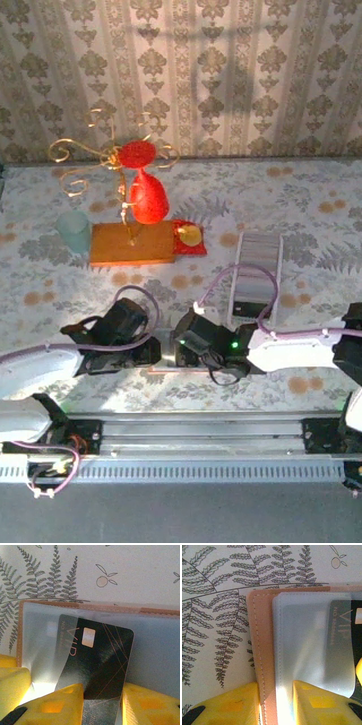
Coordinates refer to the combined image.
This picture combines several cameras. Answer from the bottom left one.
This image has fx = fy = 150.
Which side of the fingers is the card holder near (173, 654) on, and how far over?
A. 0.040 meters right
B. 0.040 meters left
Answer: A.
